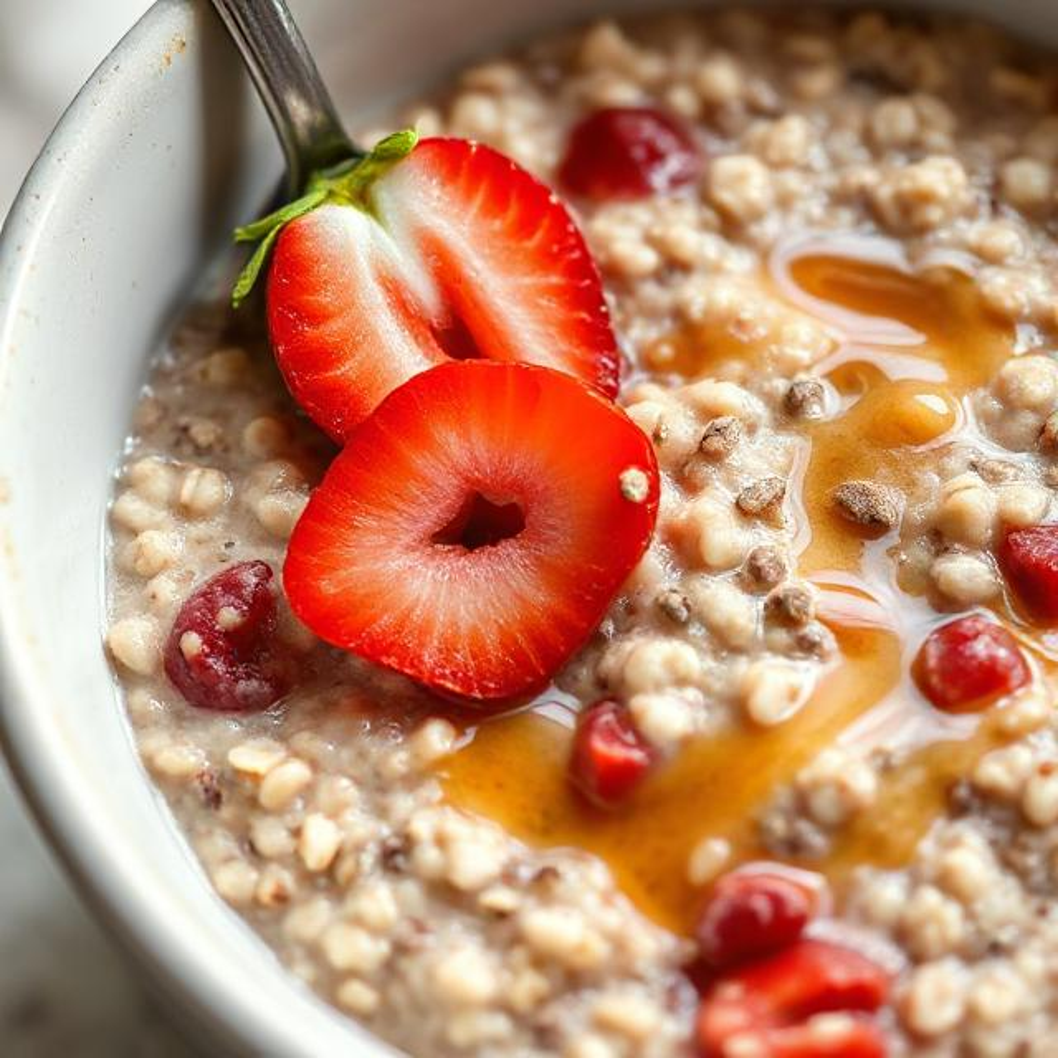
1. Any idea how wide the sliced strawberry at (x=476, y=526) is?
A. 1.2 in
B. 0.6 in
A
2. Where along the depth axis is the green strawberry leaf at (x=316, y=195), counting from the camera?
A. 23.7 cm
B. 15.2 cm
A
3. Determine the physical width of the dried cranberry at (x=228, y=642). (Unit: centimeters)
0.9 cm
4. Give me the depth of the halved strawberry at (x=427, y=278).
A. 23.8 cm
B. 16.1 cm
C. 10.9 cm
A
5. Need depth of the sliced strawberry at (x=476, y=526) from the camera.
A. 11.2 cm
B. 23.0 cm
B
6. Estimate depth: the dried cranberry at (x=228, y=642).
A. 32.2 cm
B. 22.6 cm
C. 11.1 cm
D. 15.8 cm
B
